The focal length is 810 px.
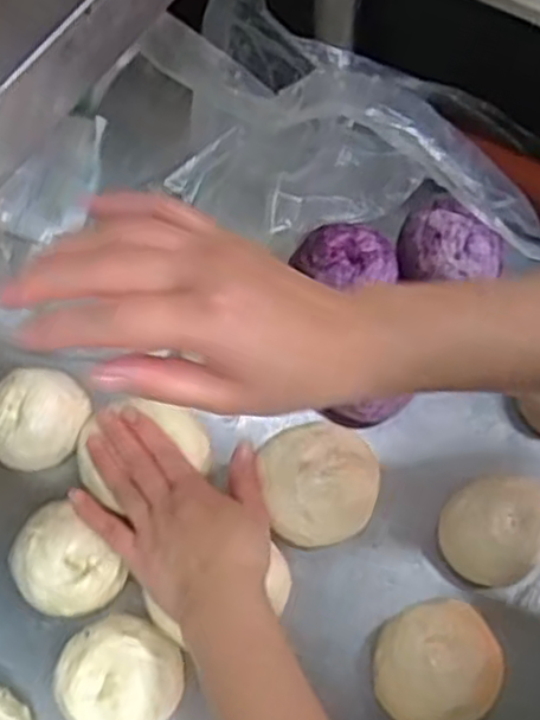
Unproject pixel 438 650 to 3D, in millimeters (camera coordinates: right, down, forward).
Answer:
(103, 178, 484)

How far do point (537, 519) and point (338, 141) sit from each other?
12.70 inches

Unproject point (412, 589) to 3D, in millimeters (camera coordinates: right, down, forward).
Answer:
(97, 156, 540)

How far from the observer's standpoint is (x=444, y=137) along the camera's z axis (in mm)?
624

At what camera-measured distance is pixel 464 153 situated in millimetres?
630

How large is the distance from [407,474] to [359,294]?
0.835 ft

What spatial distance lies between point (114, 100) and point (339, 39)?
0.223 m

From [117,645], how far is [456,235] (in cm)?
38.1

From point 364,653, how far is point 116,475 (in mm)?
206

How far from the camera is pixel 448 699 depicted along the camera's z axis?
476 millimetres

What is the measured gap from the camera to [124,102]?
2.582 feet

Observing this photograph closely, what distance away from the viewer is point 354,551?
54.9cm

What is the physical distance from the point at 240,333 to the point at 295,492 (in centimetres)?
25.0

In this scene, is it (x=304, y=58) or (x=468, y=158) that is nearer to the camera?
(x=468, y=158)

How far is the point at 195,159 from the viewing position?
67.5cm

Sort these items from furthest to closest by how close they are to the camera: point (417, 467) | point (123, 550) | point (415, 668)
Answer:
point (417, 467), point (123, 550), point (415, 668)

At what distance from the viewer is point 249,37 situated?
712mm

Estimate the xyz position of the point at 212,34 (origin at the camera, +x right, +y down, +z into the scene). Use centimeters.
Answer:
(-5.1, -28.6, 74.1)

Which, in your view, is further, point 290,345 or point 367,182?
point 367,182

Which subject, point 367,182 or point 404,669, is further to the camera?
point 367,182

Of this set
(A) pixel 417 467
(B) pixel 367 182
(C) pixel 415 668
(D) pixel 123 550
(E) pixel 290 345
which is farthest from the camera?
(B) pixel 367 182

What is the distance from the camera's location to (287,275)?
0.349m

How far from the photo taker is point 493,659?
492 millimetres
